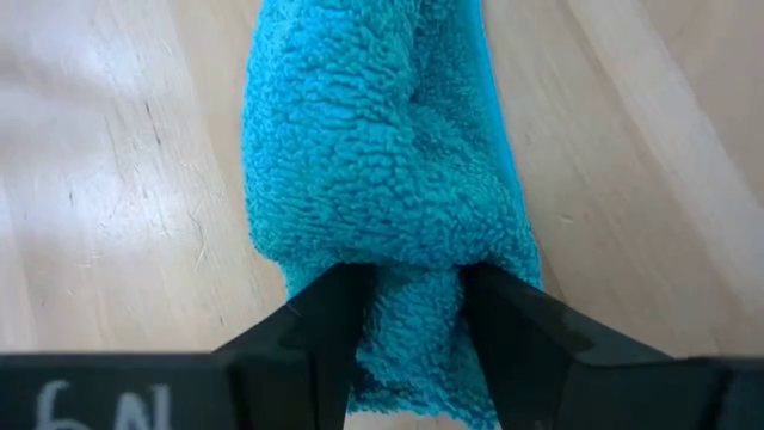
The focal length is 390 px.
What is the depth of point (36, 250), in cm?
17.7
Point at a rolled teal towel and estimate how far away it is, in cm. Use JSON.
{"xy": [382, 191], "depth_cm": 8.8}
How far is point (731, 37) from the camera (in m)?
0.082
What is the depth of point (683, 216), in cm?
8.5
